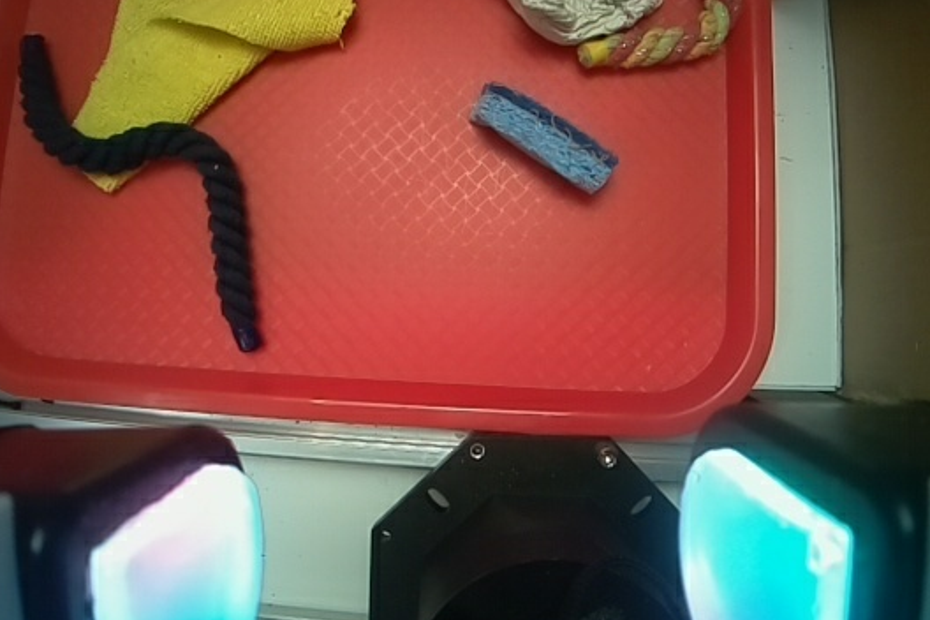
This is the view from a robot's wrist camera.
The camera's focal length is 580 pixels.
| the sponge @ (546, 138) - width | 0.023 meters |
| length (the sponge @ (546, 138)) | 0.072 meters |
